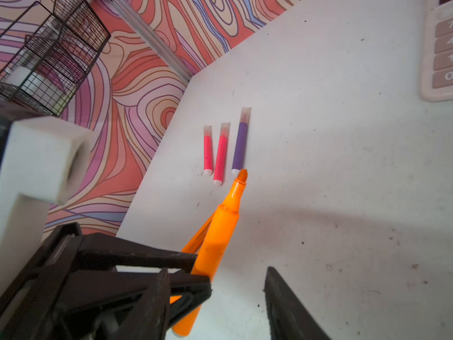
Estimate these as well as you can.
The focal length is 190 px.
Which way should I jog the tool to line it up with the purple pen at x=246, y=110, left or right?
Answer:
To center on the purple pen at x=246, y=110, the arm must translate right.
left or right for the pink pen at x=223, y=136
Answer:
To center on the pink pen at x=223, y=136, the arm must translate right.
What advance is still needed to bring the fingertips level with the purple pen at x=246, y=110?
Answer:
Only counting the approach direction, the purple pen at x=246, y=110 is forward of the fingertip plane by 0.306 meters.
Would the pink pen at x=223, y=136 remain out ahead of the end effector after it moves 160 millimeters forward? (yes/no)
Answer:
yes
